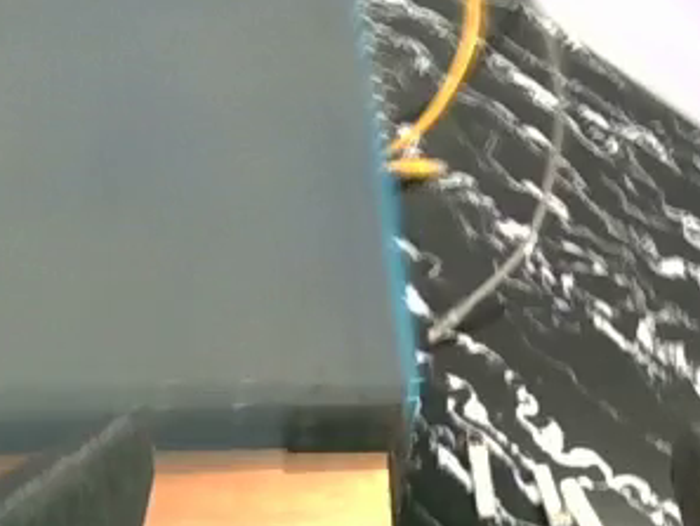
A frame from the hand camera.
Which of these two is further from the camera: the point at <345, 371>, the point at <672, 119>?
the point at <672, 119>

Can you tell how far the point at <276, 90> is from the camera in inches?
16.5 in

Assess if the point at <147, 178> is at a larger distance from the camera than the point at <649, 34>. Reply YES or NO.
NO

